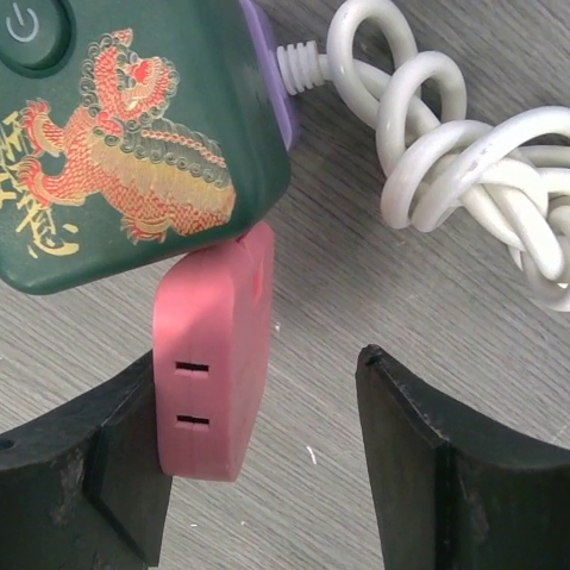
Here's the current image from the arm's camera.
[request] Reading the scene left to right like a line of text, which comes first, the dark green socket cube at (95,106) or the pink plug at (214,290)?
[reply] The dark green socket cube.
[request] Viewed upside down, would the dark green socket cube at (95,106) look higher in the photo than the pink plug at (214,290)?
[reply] No.
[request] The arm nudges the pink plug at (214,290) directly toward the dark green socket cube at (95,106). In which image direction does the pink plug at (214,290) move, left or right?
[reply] Left.
